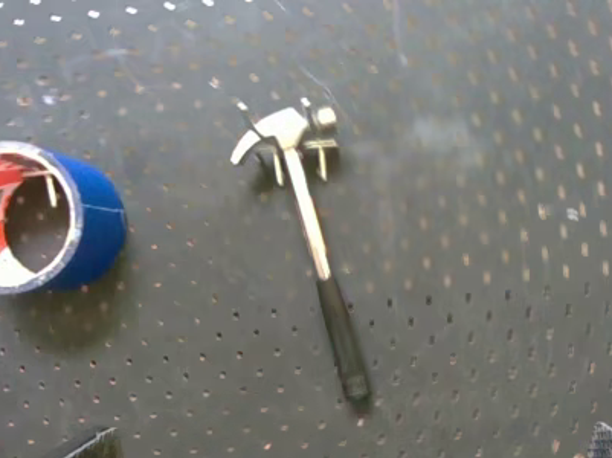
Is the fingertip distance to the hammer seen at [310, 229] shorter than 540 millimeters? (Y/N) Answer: Y
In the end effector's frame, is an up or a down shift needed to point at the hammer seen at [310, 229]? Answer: down
